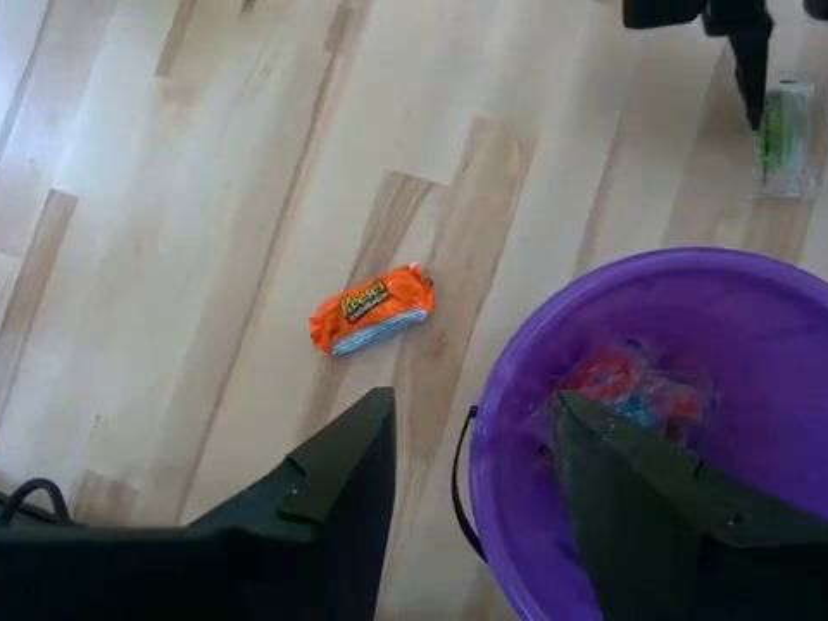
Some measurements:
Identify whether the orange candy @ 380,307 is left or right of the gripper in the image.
Confirmed: left.
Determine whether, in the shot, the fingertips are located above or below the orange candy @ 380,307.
In the shot, the fingertips are below the orange candy @ 380,307.
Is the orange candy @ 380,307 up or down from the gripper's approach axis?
It's down in the gripper's frame.
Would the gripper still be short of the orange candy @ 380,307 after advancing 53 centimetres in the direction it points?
no
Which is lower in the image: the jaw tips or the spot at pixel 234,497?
The spot at pixel 234,497 is lower in the image.
